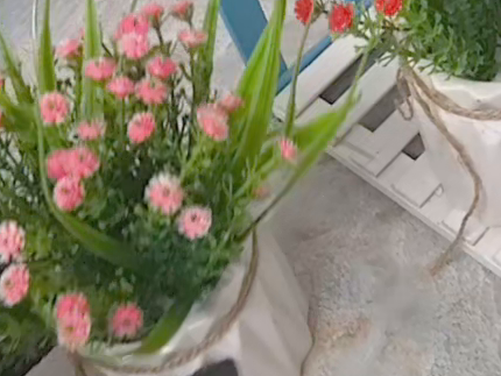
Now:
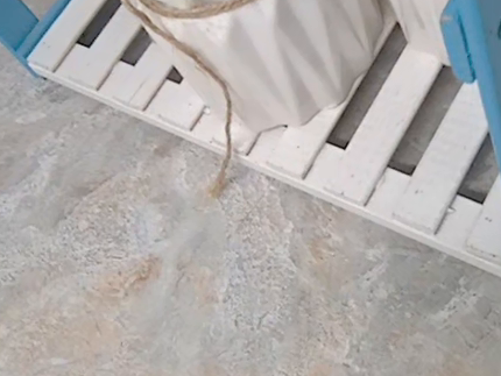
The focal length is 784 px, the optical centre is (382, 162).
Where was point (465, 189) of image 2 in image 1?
out of view
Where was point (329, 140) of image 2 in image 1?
out of view
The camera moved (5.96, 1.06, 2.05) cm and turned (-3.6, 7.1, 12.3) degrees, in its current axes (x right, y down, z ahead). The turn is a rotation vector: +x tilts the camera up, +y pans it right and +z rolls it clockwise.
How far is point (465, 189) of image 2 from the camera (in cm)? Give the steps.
In image 1: out of view, so can't triangulate
Depth by eye ≈ 30.6 cm
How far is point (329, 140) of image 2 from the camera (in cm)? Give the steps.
In image 1: out of view, so can't triangulate
Depth by eye ≈ 33.2 cm
